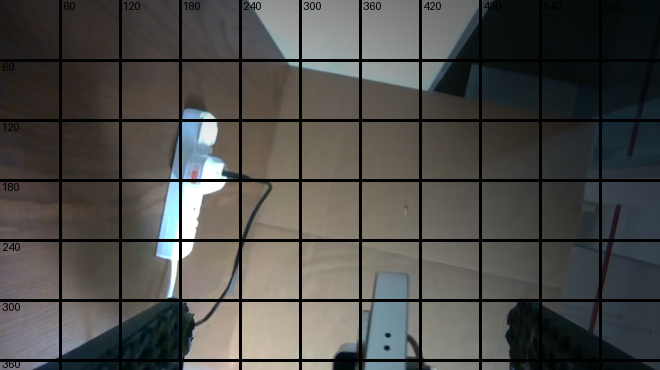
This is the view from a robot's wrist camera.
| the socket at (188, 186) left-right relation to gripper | left |
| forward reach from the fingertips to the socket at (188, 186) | 34.7 cm |
